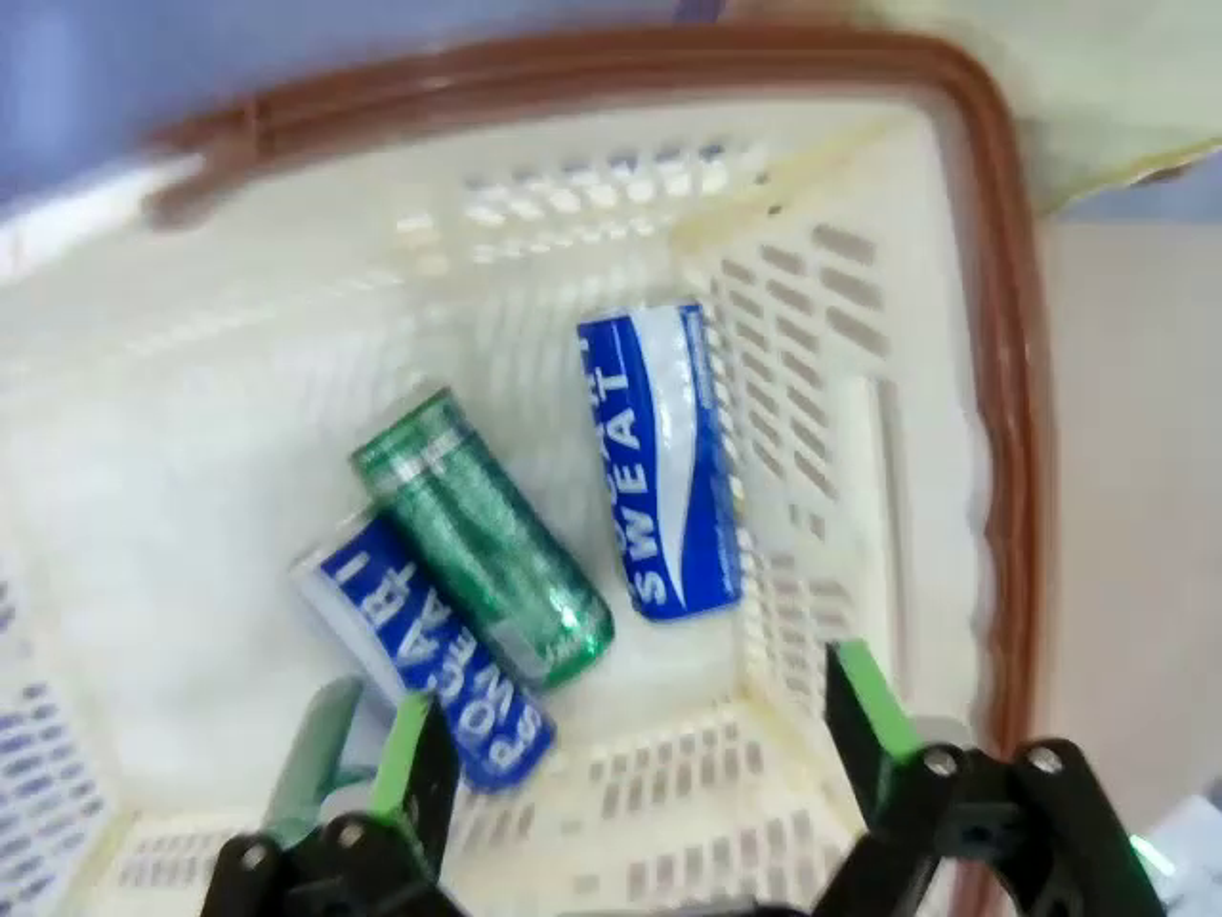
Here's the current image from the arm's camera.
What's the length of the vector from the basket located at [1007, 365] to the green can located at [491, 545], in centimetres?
20.0 cm.
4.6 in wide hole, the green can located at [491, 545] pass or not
Yes.
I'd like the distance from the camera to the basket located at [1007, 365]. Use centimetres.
12.2 cm.
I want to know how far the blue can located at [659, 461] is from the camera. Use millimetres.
268 mm.
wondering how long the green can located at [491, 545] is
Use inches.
5.0 in.
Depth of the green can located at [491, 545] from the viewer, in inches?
10.6 in.
